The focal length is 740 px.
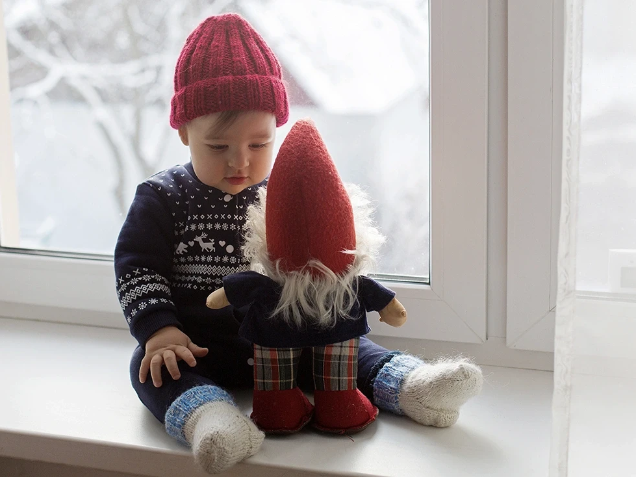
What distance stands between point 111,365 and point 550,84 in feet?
2.36

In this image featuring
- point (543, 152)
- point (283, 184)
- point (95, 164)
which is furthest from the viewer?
point (95, 164)

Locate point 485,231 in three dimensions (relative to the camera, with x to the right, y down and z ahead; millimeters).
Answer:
(226, -10, 1002)

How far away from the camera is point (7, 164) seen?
50.9 inches

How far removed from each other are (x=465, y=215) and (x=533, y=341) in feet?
0.64

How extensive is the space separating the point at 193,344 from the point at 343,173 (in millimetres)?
357

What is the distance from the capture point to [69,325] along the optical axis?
49.2 inches

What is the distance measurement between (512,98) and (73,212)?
0.76m

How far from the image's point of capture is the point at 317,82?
1102 millimetres

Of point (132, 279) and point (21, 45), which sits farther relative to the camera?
point (21, 45)

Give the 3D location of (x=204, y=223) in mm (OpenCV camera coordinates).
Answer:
(-147, -19, 958)

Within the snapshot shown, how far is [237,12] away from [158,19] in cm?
13

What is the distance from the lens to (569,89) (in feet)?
2.11

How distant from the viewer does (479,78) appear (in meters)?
0.97

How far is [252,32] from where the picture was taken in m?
0.93

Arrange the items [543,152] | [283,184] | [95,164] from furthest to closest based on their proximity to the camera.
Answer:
[95,164], [543,152], [283,184]

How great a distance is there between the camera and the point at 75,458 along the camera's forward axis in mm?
856

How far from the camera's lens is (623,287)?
0.65m

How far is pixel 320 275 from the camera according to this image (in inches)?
30.9

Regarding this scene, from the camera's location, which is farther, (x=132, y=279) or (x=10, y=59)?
(x=10, y=59)

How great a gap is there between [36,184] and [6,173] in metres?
0.06

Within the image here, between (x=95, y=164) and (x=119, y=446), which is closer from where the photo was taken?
(x=119, y=446)

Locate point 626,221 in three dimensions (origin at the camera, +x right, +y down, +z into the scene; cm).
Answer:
(27, -1, 65)
